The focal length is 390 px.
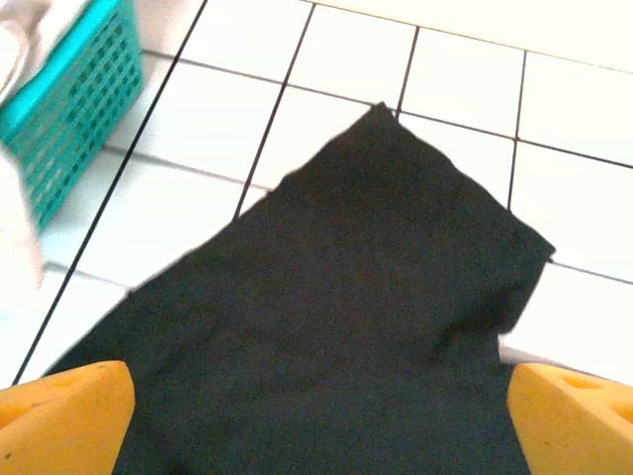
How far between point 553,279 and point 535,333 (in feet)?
0.14

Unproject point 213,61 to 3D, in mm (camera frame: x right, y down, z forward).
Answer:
(-89, -156, 341)

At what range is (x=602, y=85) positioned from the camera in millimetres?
339

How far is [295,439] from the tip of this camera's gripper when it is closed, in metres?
0.17

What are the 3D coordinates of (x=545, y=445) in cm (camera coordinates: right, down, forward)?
(4.8, 4.3, 8.1)

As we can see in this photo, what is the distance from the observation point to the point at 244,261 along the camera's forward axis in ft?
0.92

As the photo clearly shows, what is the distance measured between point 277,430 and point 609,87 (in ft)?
1.28

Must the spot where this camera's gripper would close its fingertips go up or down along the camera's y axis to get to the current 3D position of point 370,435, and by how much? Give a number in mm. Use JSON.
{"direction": "down", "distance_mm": 89}

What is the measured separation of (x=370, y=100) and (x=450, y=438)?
260mm

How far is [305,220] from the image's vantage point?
293mm

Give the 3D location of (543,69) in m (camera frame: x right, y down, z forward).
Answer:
(0.203, -0.151, 0.344)

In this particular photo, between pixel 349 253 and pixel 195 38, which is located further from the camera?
pixel 195 38

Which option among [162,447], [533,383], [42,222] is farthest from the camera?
[42,222]

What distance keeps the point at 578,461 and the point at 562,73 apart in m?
0.37

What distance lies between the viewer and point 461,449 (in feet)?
0.80

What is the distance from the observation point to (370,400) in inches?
9.89

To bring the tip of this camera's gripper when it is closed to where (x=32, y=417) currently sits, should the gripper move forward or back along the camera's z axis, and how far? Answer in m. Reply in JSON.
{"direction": "back", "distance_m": 0.028}

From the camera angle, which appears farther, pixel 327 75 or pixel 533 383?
pixel 327 75

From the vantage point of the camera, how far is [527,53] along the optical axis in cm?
34.9

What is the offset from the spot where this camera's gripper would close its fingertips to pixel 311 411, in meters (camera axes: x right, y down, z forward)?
(-0.004, 0.075, 0.155)

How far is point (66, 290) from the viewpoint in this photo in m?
0.27

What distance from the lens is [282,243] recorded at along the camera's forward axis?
0.29m

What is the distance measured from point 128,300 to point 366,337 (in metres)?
0.17

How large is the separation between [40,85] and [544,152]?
0.35 m

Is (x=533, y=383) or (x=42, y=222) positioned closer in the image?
(x=533, y=383)

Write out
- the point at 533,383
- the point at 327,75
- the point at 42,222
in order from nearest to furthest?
1. the point at 533,383
2. the point at 42,222
3. the point at 327,75

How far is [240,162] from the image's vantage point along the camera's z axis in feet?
1.01
